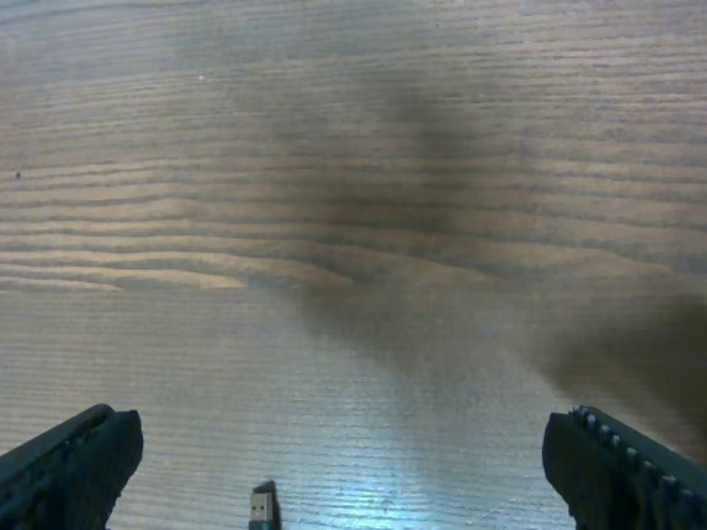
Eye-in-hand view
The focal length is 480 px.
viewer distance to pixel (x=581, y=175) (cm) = 25.5
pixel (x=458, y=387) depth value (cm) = 23.9
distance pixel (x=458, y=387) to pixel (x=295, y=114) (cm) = 18.1
